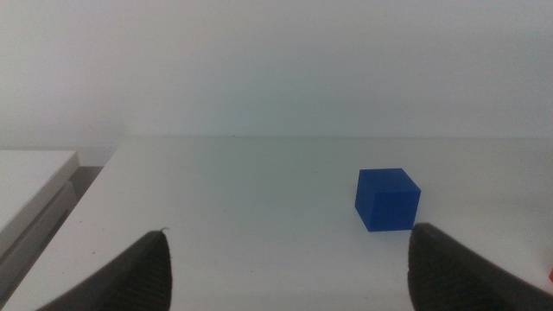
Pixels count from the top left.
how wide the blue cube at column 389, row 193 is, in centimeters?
7 cm.

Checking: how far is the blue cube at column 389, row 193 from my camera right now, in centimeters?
41 cm.

